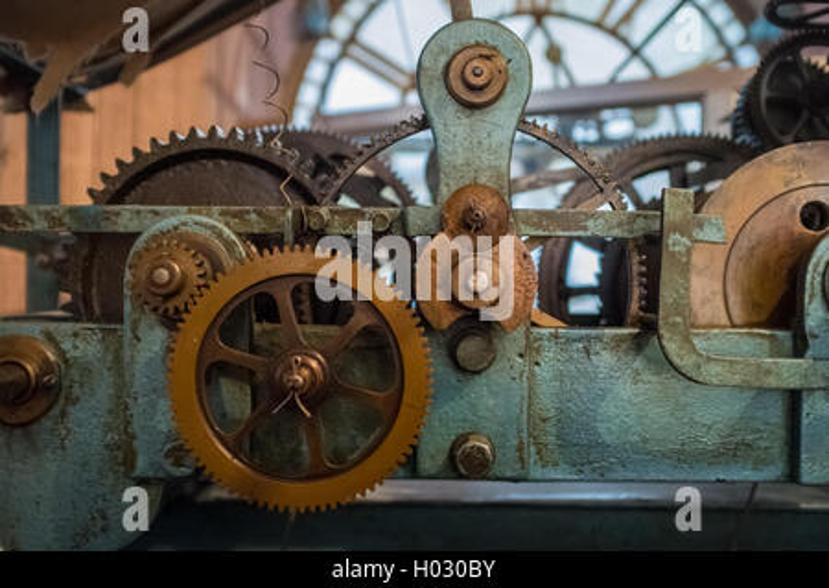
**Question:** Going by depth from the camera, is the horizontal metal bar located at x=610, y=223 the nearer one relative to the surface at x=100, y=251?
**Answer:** Yes

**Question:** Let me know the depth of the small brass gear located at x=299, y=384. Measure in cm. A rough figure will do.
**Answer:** 53 cm

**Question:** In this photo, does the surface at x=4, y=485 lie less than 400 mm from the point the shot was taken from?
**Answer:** No

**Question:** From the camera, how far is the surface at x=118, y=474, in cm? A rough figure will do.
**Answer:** 60 cm

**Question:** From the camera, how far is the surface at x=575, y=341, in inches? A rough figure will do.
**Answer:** 23 in

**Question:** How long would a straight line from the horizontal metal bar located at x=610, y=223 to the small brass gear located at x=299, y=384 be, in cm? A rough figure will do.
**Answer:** 27 cm

